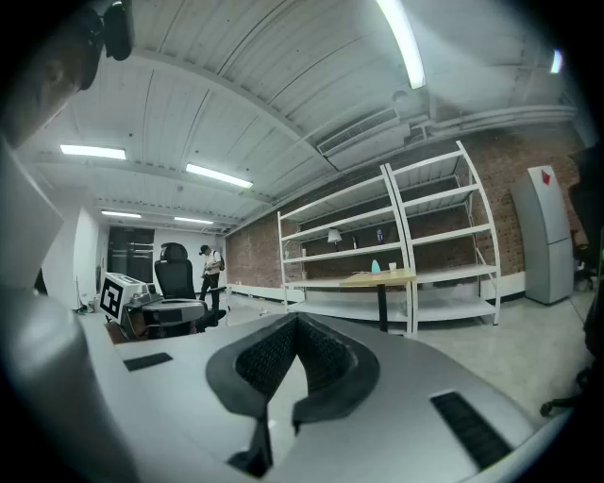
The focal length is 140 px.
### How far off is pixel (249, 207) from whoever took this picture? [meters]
4.33

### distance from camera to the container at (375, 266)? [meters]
1.26

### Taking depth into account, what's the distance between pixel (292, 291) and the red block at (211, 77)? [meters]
no red block in this image

